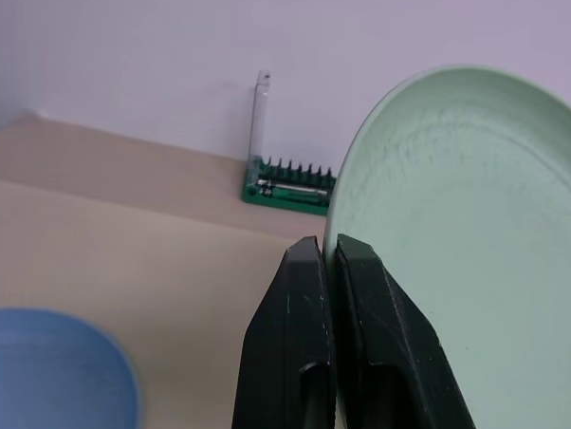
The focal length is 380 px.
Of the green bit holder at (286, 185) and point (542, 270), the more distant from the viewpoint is the green bit holder at (286, 185).
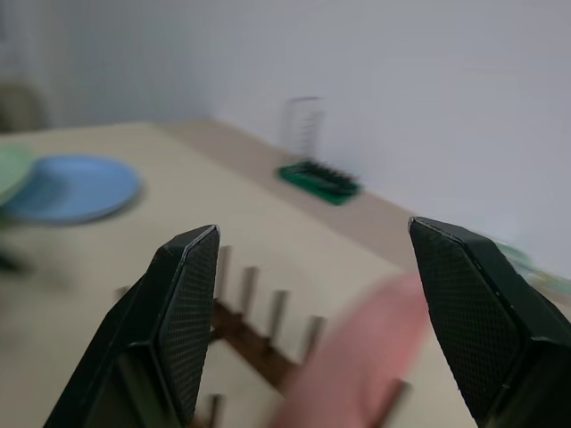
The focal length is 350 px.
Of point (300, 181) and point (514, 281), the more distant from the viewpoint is point (300, 181).
